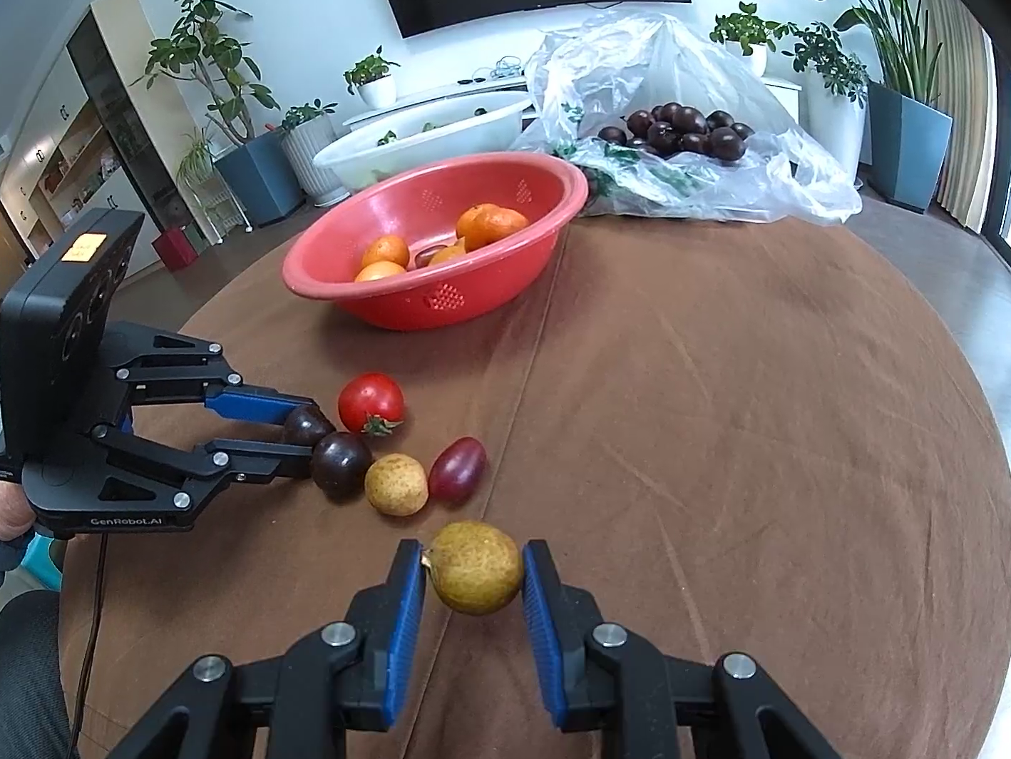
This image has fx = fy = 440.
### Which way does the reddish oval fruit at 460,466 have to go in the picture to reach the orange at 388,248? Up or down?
Up

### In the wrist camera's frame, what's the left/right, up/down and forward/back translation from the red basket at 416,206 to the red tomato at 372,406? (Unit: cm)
Left: 0.1 cm, then down: 17.0 cm, then back: 11.7 cm

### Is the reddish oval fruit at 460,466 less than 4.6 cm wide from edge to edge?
Yes

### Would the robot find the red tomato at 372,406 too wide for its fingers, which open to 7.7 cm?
No

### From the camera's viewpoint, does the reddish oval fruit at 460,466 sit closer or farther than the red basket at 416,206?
Closer

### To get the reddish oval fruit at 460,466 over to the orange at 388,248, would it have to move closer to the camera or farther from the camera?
Farther

